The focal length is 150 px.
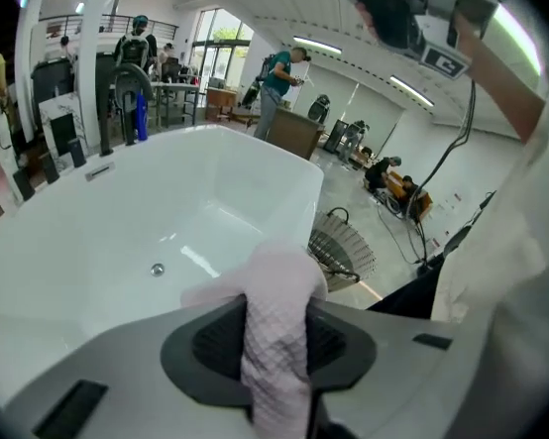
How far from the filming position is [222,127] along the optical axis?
33.02 inches

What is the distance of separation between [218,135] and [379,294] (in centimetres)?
168.2

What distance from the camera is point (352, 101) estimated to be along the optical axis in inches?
158.61

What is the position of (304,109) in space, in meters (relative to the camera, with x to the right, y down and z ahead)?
(1.127, -3.956, 4.672)

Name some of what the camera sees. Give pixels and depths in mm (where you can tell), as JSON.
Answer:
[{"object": "pink cloth", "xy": [274, 295]}, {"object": "basket", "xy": [342, 248], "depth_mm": 863}, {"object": "tub", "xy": [98, 255]}]

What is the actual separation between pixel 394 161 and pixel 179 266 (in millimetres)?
3815

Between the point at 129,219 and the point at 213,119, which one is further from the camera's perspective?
the point at 213,119

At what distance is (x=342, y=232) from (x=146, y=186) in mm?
1029

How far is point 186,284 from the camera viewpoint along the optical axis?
0.560 meters

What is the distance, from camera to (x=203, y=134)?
0.721 meters

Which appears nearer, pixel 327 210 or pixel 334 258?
pixel 334 258

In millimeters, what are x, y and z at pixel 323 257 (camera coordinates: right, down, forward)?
(323, 246, 946)

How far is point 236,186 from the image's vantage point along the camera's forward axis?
90.4cm

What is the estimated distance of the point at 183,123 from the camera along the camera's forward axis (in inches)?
99.16

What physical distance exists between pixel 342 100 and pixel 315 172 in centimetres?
548.7

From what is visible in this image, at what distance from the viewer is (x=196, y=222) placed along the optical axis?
2.681 feet

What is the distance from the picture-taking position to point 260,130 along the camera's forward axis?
75.91 inches

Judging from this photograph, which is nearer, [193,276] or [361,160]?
[193,276]
